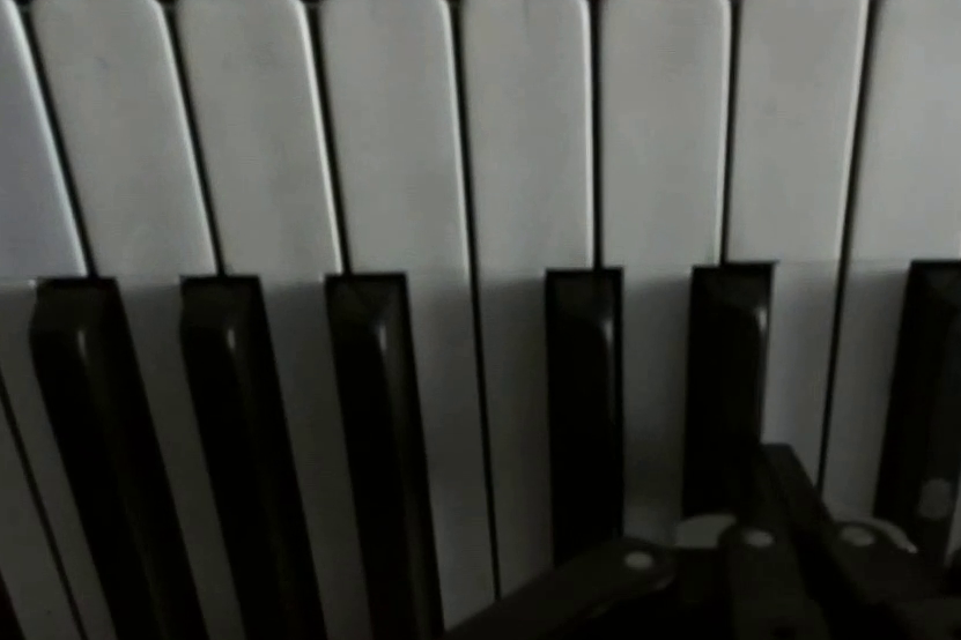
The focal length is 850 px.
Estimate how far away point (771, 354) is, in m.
0.169
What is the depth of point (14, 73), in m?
0.145
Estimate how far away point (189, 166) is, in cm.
15.2
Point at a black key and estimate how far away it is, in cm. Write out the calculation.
Position in the image: (731, 359)
Opposite edges: (722, 511), (732, 264)
Apparent size = √((732 − 722)² + (511 − 264)²) = 247 px
True size ≈ 4.9 cm
Depth = focal length × true size ÷ apparent size = 850 × 4.9 ÷ 247 = 16.9 cm
